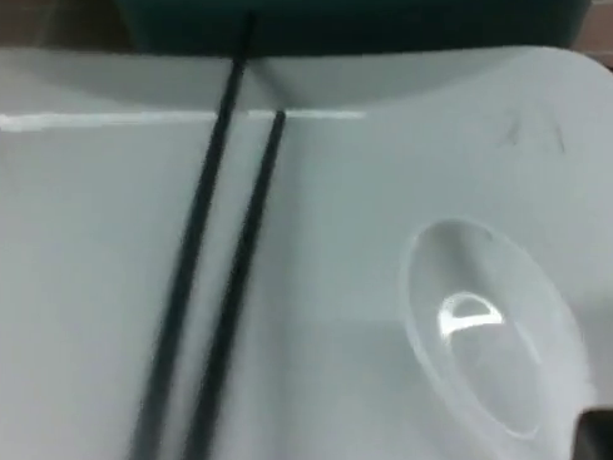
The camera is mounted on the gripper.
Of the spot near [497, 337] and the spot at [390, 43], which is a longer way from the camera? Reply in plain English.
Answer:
I'd go with the spot at [390, 43].
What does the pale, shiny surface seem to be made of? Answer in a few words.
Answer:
Glossy plastic or ceramic
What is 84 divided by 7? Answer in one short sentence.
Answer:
84 divided by 7 is 12.
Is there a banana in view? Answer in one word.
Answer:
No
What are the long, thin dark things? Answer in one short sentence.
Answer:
They are black rods that look like chopsticks.
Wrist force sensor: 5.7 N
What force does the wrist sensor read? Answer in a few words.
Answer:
5.7 N
